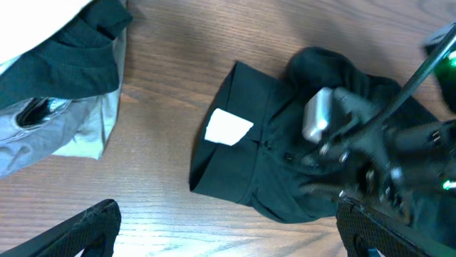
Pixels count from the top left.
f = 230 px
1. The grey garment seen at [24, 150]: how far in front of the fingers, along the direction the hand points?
10.8 centimetres
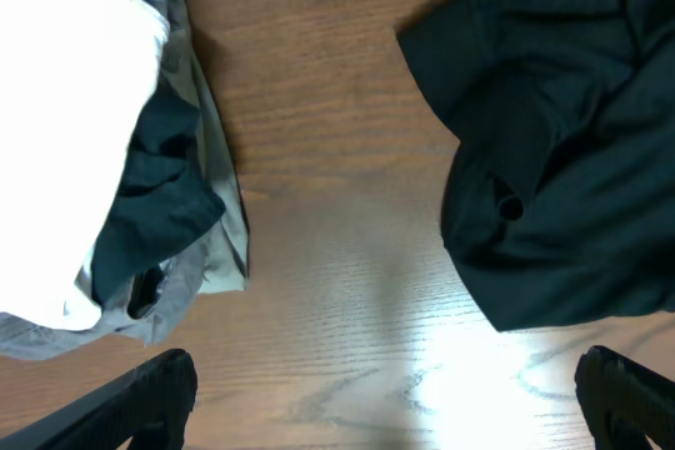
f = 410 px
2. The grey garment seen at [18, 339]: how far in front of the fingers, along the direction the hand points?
17.0 centimetres
